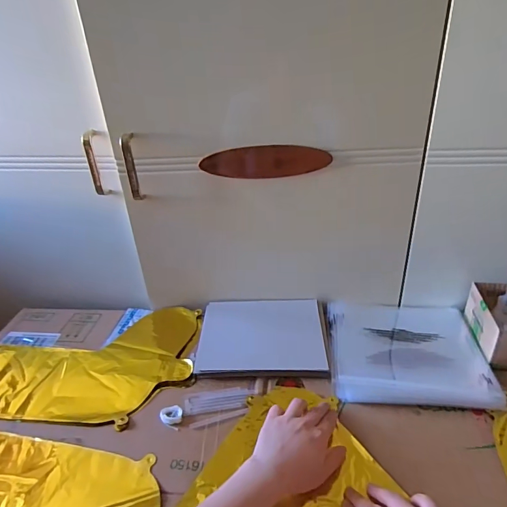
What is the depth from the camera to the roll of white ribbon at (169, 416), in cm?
51.7
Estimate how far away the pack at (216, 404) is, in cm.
53.9
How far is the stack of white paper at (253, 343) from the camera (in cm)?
63.2
